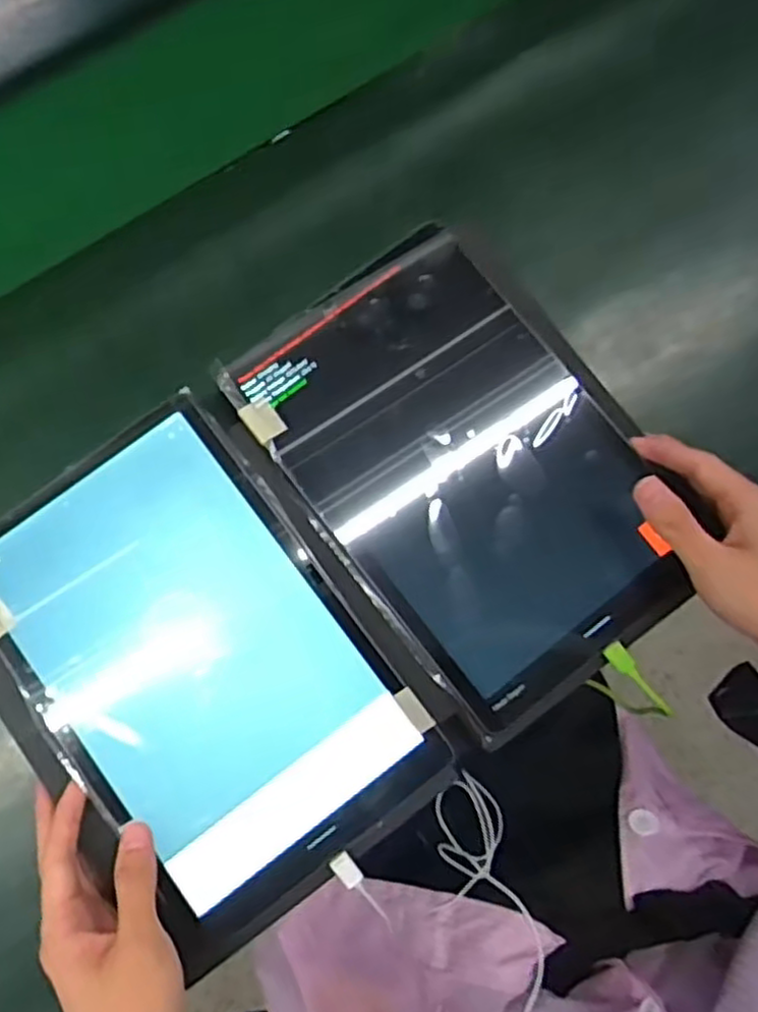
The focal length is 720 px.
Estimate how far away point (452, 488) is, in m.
0.401
